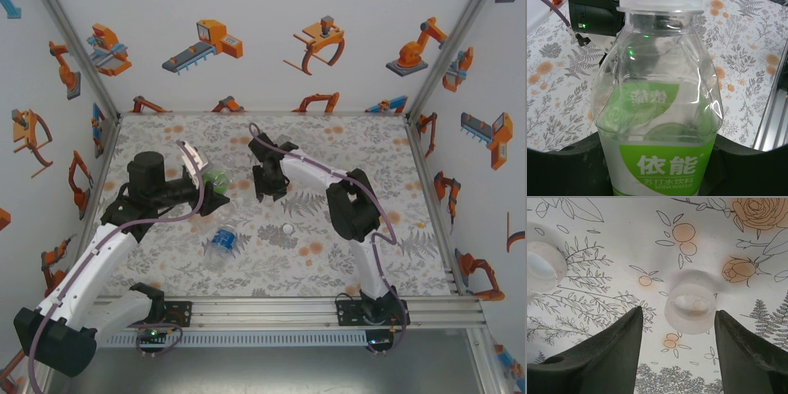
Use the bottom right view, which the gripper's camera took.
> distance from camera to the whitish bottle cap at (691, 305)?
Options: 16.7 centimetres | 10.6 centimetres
16.7 centimetres
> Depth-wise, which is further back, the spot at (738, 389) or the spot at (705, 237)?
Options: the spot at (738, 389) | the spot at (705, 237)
the spot at (705, 237)
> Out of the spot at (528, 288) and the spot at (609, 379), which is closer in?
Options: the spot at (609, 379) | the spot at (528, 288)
the spot at (609, 379)
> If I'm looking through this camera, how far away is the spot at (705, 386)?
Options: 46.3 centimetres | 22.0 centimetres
22.0 centimetres
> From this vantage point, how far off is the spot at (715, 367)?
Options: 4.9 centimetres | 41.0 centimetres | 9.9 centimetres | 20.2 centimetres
20.2 centimetres
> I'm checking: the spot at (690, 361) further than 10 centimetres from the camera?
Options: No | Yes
Yes
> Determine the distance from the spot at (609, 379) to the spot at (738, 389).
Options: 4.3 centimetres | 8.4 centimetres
4.3 centimetres
